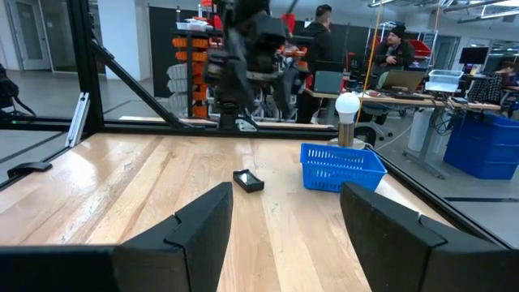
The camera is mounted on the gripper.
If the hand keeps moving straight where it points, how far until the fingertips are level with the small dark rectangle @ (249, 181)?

around 33.1 cm

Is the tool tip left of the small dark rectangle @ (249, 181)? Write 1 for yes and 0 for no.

0

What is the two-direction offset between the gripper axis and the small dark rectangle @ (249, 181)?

left: 2.9 cm and down: 16.9 cm

